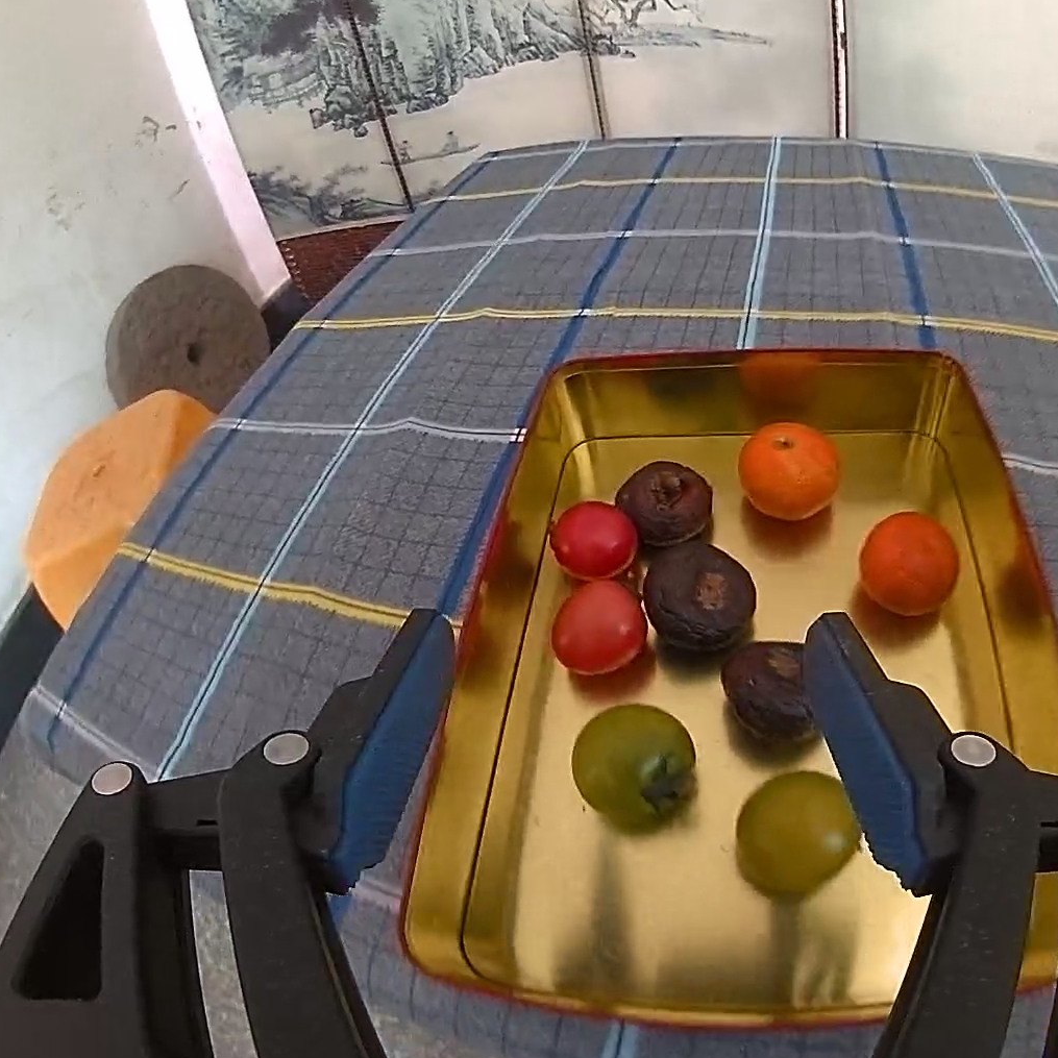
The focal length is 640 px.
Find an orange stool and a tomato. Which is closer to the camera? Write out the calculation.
Orange stool: at (116, 463), depth ≈ 65.0 cm
Tomato: at (597, 622), depth ≈ 20.6 cm
Depths: 20.6 < 65.0
Answer: tomato
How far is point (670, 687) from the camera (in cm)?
21.4
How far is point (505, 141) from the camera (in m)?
1.195
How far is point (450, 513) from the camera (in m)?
0.288
